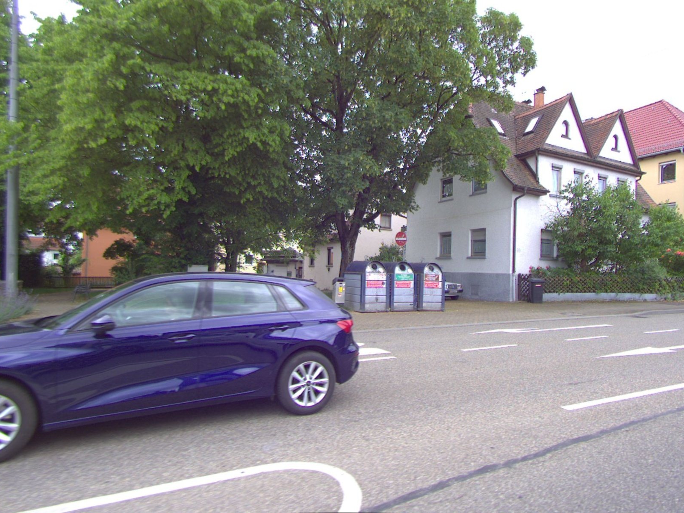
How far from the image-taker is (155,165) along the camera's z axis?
48.9 feet

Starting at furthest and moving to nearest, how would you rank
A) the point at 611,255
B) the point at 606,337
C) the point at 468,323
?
1. the point at 611,255
2. the point at 468,323
3. the point at 606,337

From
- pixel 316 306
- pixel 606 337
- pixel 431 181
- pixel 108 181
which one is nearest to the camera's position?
pixel 316 306

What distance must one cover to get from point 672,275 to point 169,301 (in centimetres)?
2454

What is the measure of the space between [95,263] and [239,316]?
42000 mm

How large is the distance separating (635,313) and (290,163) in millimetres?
13349

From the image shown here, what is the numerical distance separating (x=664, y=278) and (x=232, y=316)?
925 inches

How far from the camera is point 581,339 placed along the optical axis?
29.5ft

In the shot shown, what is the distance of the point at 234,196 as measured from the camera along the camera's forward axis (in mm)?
14484

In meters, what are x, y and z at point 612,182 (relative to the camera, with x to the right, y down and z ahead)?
(15.03, -3.93, 23.24)

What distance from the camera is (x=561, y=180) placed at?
21.3 metres

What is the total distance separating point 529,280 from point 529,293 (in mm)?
587

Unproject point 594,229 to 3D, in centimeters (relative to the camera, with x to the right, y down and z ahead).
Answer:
(1089, -113, 1808)

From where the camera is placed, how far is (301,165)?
15091 millimetres

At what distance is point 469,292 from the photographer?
21562 millimetres

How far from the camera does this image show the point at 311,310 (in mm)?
4508

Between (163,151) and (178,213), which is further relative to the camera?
(178,213)

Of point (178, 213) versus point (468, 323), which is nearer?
point (468, 323)

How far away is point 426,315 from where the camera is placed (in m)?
13.1

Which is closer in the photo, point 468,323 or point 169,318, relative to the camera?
point 169,318

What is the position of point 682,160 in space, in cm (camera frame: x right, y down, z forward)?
(2272, -619, 2786)

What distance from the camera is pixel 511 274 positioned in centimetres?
1941

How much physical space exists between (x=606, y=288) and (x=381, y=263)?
462 inches
